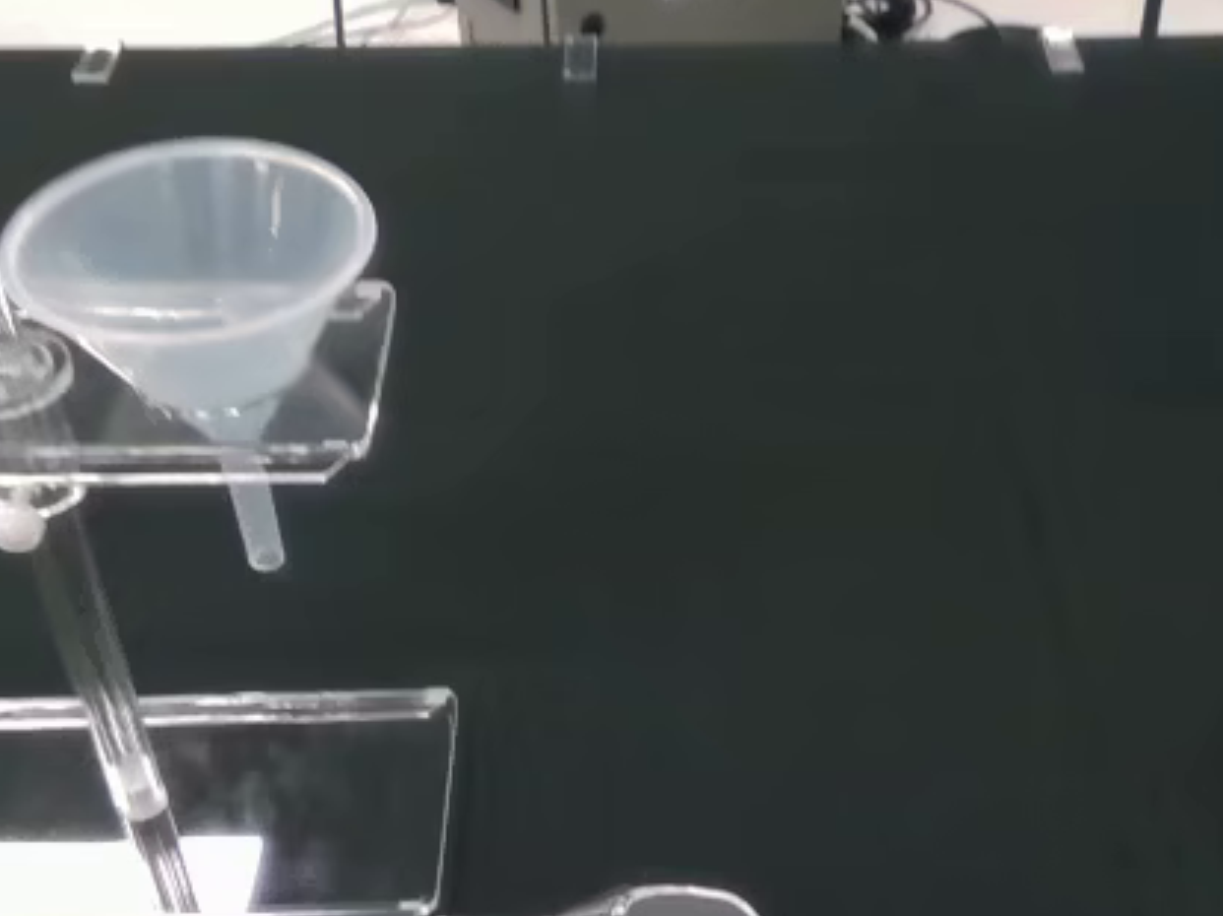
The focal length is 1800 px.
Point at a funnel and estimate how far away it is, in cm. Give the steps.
Pixel: (190, 270)
Edge pixels: (62, 178), (319, 330)
Apparent size = sqrt((319 - 62)^2 + (330 - 178)^2) = 299 px
True size: about 7.9 cm
Distance from the camera = focal length * true size / apparent size = 1800 * 7.9 / 299 = 47.6 cm
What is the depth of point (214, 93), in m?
0.962
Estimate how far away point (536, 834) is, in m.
0.599
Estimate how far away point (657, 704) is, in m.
0.644
